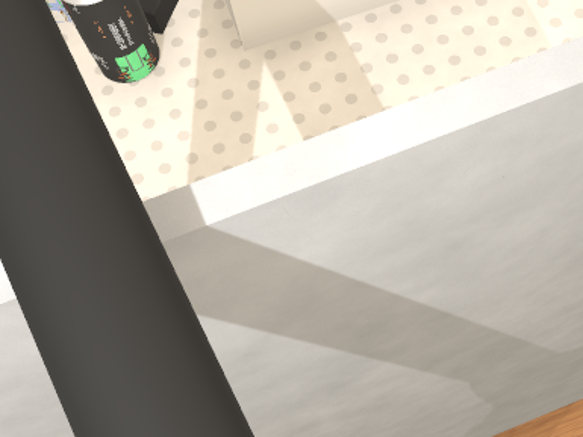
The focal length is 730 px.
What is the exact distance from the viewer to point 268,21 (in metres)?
0.774

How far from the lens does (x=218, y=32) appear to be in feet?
2.672

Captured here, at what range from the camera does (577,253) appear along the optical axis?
1.617 feet

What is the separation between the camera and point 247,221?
0.293 metres

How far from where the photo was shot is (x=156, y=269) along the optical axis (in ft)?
0.784

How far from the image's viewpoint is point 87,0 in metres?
0.691

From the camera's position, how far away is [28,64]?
258 millimetres

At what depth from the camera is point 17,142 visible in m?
0.244

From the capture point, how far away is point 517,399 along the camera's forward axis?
1013 mm
